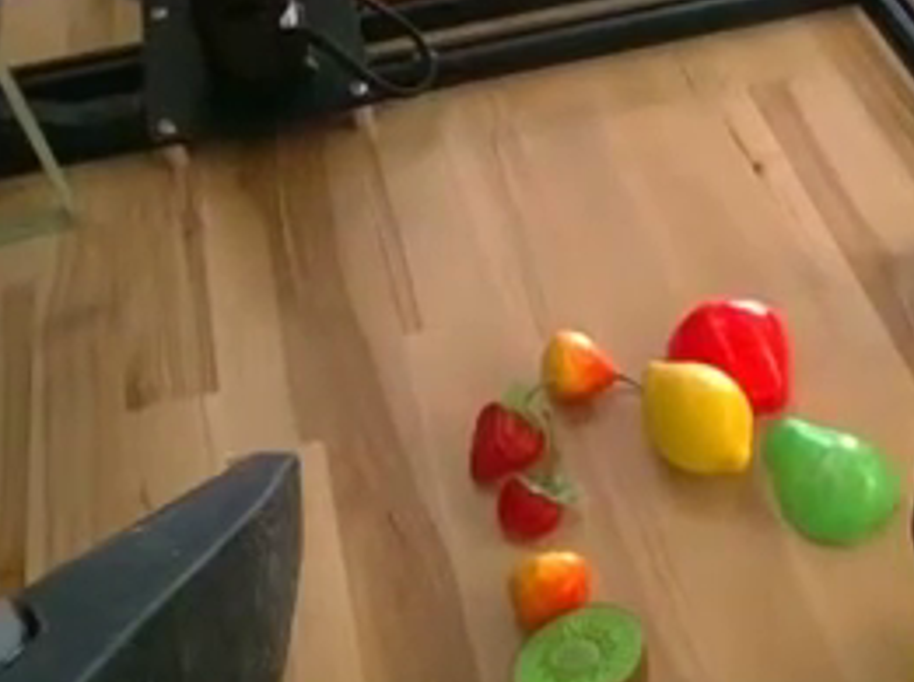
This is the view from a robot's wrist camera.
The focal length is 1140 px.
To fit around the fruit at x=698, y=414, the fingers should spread 4.7 cm.
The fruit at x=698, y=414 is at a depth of 47.1 cm.
